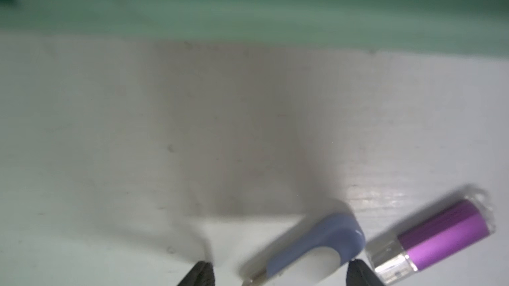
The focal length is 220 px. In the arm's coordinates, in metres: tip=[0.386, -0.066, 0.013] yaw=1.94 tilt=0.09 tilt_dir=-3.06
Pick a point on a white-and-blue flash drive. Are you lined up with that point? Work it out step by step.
White-and-blue flash drive: at (305, 265)
Where the gripper would land: (283, 270)
Offset right in the image ≈ 0.008 m
Offset up in the image ≈ 0.005 m
Image right, in the arm's axes = (cos(yaw), sin(yaw)) = (cos(1.94), sin(1.94)) = (-0.361, 0.933)
Image up, in the arm's axes = (-sin(yaw), cos(yaw)) = (-0.933, -0.361)
Move = offset right × image right + offset up × image up = 0.008 × (-0.361, 0.933) + 0.005 × (-0.933, -0.361) = (-0.008, 0.006) m
Goal = tip + move = (0.386, -0.066) + (-0.008, 0.006) = (0.378, -0.060) m
Length of the move = √((-0.008)² + 0.006²) = 0.010 m
Lined up (within 0.02 m)? 0.010 < 0.02, so yes
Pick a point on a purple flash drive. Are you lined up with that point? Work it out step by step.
Purple flash drive: at (446, 234)
Where the gripper would land: (283, 270)
Offset right in the image ≈ 0.063 m
Offset up in the image ≈ 0.019 m
Image right, in the arm's axes = (cos(yaw), sin(yaw)) = (cos(1.94), sin(1.94)) = (-0.361, 0.933)
Image up, in the arm's axes = (-sin(yaw), cos(yaw)) = (-0.933, -0.361)
Move = offset right × image right + offset up × image up = 0.063 × (-0.361, 0.933) + 0.019 × (-0.933, -0.361) = (-0.040, 0.052) m
Goal = tip + move = (0.386, -0.066) + (-0.040, 0.052) = (0.346, -0.014) m
Length of the move = √((-0.040)² + 0.052²) = 0.066 m
Lined up (within 0.02 m)? 0.066 ≥ 0.02, so no
